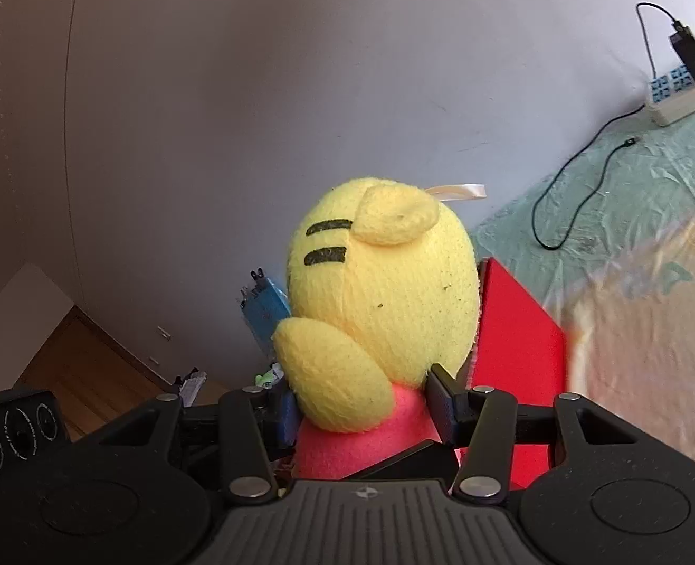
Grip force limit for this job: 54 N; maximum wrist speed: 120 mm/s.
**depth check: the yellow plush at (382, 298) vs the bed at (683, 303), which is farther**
the bed

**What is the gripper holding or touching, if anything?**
A yellow and pink plush toy

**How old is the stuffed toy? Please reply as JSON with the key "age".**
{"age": "can't tell from the photo"}

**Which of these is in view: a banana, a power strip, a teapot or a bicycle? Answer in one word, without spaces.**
Powerstrip

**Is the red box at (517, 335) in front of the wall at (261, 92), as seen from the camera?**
yep

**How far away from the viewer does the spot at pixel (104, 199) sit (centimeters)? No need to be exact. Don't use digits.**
one hundred twenty-four centimetres

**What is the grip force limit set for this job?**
The grip force limit is 54 N.

